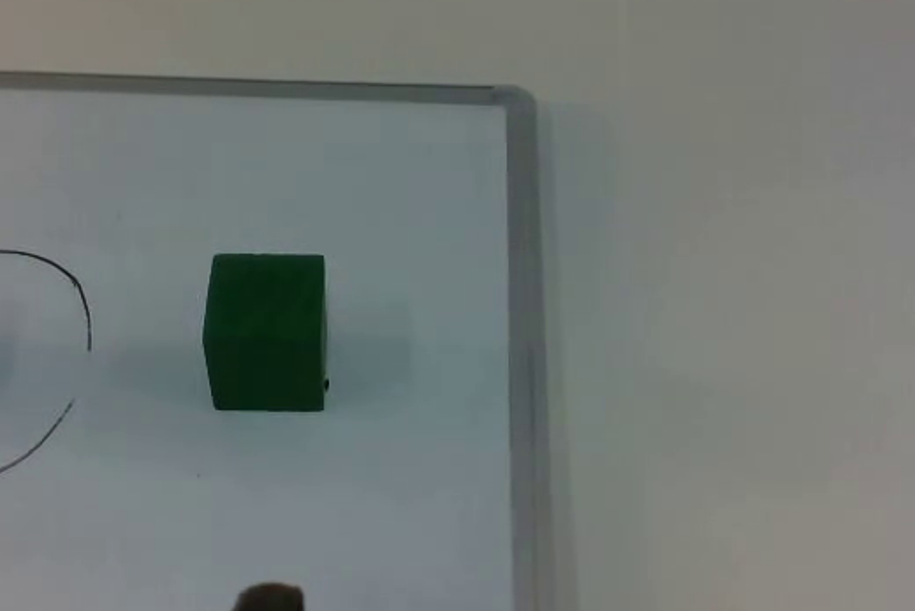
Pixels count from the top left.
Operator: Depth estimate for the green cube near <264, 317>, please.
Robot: 43.8 cm
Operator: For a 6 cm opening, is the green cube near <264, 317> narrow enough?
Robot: yes
